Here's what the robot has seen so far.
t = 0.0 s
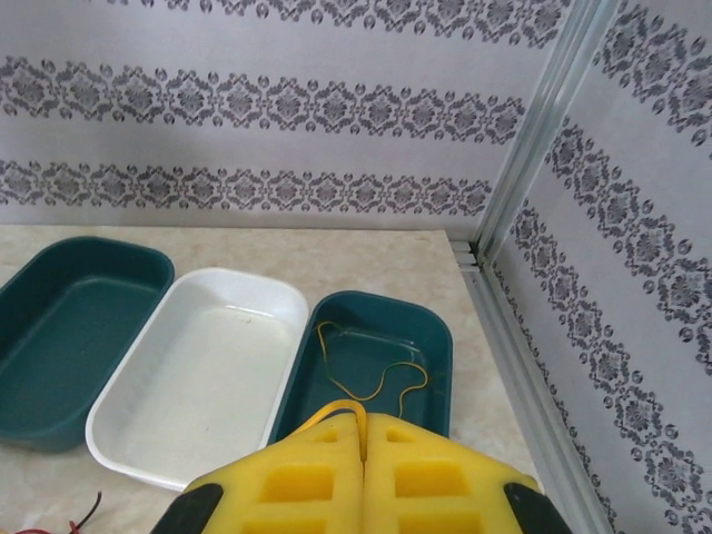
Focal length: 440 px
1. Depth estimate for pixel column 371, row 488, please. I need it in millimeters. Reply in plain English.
About 63 millimetres.
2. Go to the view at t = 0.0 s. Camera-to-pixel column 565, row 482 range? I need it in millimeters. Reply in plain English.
Close to 505 millimetres.
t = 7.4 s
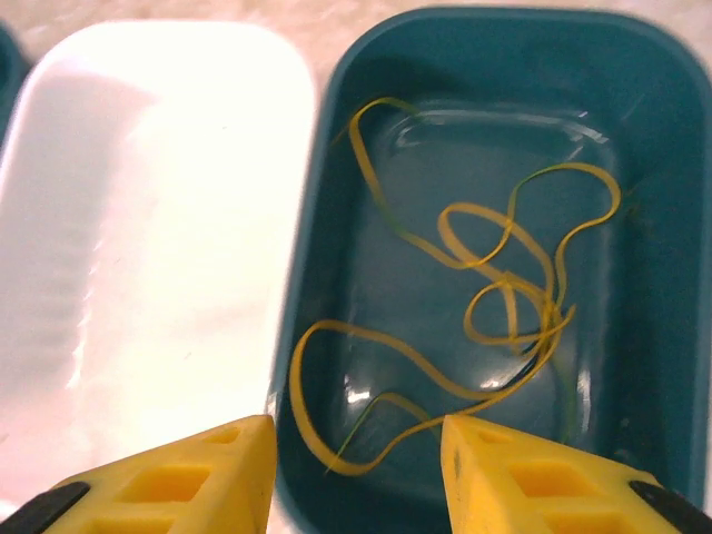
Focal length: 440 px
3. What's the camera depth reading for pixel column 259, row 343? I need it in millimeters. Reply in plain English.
Approximately 251 millimetres.
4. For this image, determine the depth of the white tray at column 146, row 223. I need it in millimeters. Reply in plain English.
Maybe 275 millimetres.
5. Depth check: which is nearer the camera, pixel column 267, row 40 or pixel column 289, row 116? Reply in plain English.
The nearer one is pixel column 267, row 40.
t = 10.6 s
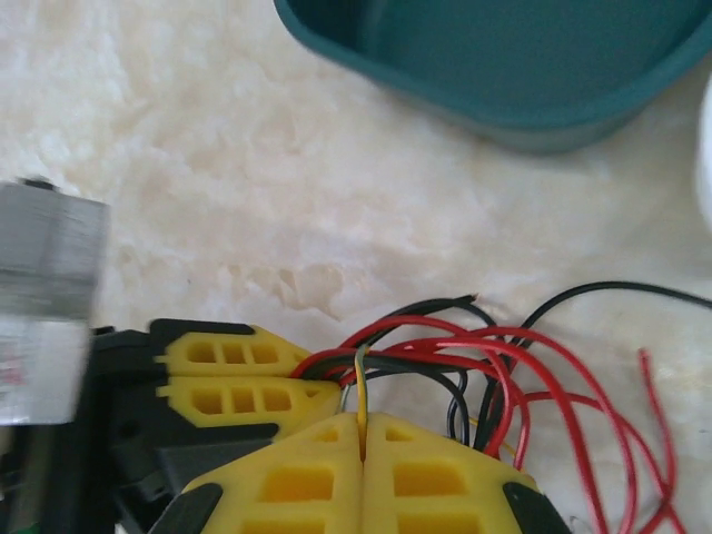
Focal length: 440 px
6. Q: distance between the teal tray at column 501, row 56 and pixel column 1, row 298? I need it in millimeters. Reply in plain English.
Looks like 203 millimetres.
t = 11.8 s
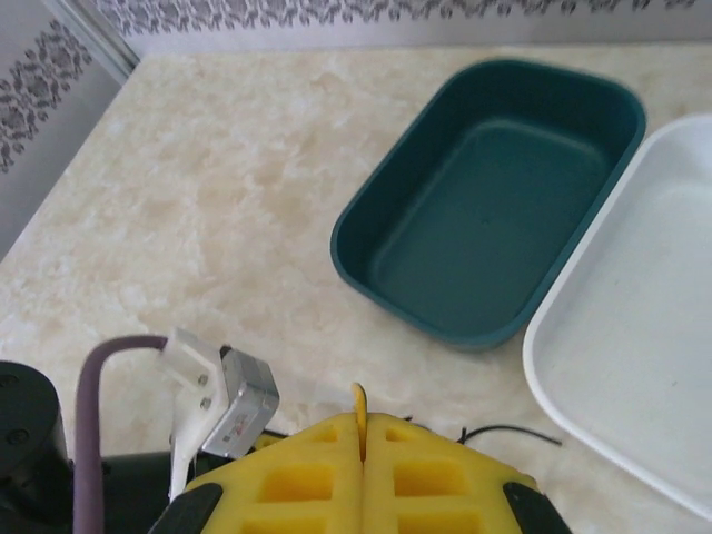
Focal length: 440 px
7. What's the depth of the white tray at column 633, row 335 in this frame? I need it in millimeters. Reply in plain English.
The camera is 308 millimetres from the white tray at column 633, row 335.
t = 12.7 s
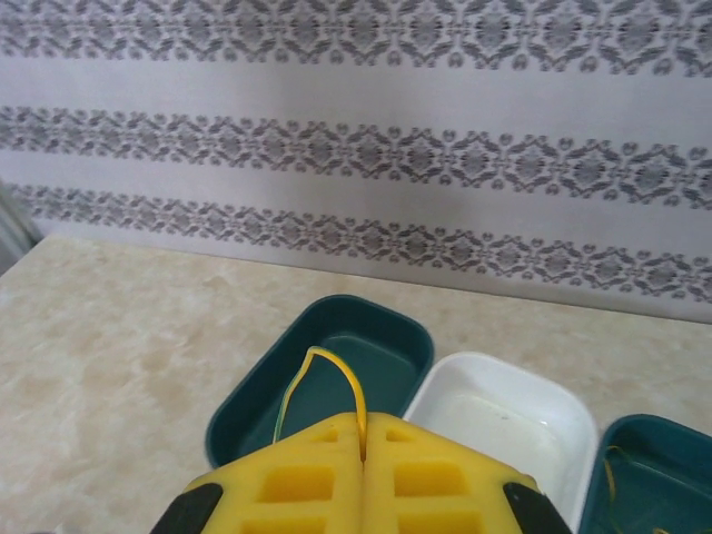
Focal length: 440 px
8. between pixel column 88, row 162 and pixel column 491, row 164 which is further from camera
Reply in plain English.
Pixel column 88, row 162, it's more distant.
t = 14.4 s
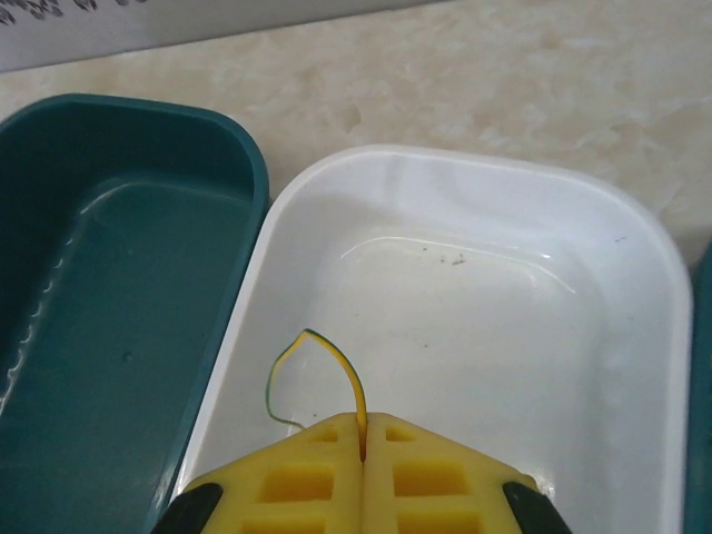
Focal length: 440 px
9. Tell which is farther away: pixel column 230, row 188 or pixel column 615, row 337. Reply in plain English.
That's pixel column 230, row 188.
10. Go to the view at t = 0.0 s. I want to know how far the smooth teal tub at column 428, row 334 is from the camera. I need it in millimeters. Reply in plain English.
Around 535 millimetres.
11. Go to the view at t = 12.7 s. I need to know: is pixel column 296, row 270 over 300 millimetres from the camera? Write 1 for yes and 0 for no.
1
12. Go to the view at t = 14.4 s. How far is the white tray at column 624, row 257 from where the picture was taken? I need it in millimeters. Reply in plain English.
177 millimetres.
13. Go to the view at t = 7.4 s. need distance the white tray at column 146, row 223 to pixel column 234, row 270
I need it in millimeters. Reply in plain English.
They're about 69 millimetres apart.
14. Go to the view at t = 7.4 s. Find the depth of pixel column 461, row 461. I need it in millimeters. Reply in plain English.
About 79 millimetres.
